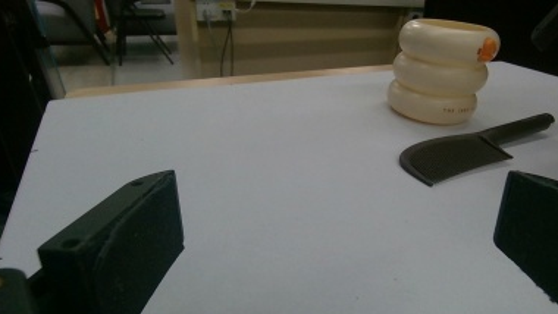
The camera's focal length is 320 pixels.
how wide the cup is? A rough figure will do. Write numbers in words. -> ninety-five millimetres
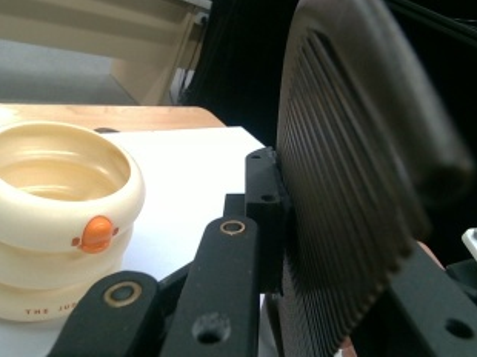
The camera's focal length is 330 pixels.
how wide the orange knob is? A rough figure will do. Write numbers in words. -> fifteen millimetres
